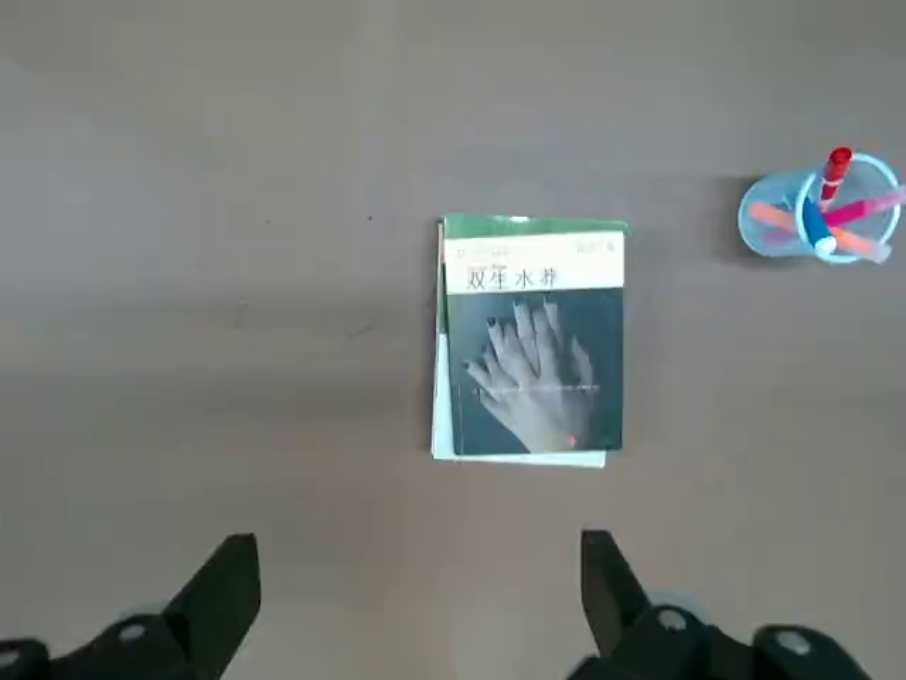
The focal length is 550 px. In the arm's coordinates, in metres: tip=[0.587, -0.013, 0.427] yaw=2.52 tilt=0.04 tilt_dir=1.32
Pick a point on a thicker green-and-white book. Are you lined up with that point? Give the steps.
Thicker green-and-white book: pixel (442, 412)
Going straight down, the gripper lands at: (442, 340)
Offset right in the picture ≈ -0.001 m
Offset up in the picture ≈ -0.073 m
Picture right, in the arm's axes = (cos(yaw), sin(yaw)) = (cos(2.52), sin(2.52)) = (-0.813, 0.582)
Picture up, in the arm's axes = (-sin(yaw), cos(yaw)) = (-0.582, -0.813)
Move = offset right * picture right + offset up * picture up = -0.001 * (-0.813, 0.582) + (-0.073) * (-0.582, -0.813) = (0.043, 0.059) m
New position = tip + move = (0.587, -0.013) + (0.043, 0.059) = (0.630, 0.046) m
Distance to move = sqrt(0.043^2 + 0.059^2) = 0.073 m
Lined up (within 0.02 m)? 0.073 >= 0.02, so no
